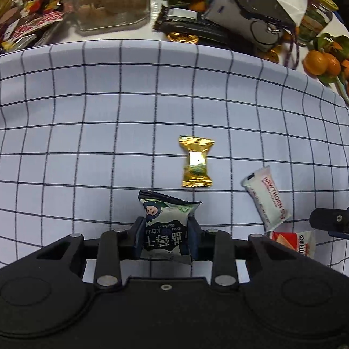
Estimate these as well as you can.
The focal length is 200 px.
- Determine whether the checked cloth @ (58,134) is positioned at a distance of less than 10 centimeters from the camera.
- No.
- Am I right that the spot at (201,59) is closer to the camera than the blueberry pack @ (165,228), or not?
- No.
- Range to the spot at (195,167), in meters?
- About 0.191 meters.
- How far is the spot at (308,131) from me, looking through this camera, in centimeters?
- About 22.9 centimeters.
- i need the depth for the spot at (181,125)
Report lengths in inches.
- About 8.4 inches.
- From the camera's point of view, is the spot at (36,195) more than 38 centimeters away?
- No.
